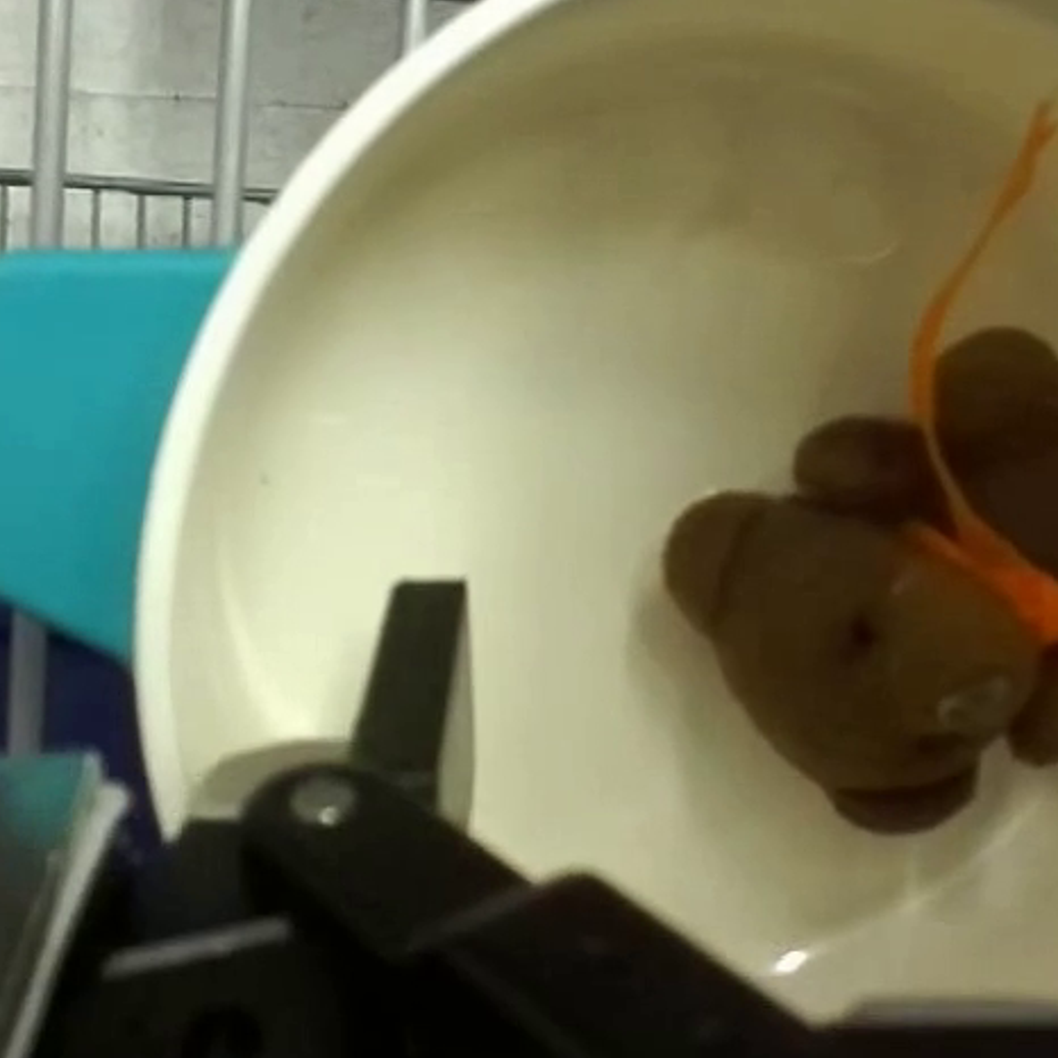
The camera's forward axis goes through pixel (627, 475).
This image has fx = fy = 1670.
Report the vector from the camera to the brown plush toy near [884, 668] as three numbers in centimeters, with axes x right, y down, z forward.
[2.8, 2.1, 17.4]
